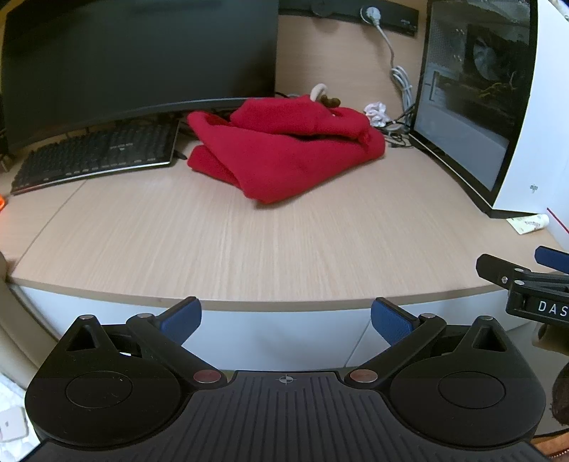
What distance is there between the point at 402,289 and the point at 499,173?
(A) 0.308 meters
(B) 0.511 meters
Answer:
(A) 0.308 meters
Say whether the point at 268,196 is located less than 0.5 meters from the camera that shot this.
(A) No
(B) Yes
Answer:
(B) Yes
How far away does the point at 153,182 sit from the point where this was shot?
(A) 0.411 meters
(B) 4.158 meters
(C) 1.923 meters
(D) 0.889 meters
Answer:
(A) 0.411 meters
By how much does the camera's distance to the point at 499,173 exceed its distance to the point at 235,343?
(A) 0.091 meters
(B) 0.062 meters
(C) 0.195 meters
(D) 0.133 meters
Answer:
(B) 0.062 meters
